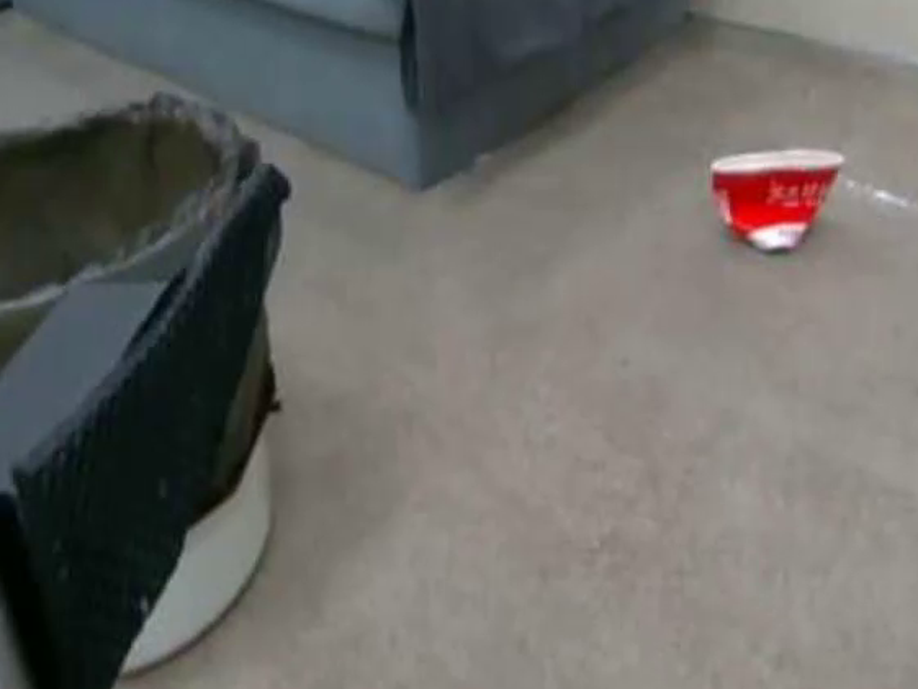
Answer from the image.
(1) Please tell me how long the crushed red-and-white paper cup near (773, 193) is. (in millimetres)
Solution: 130 millimetres
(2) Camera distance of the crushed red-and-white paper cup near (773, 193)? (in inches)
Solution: 38.0 inches
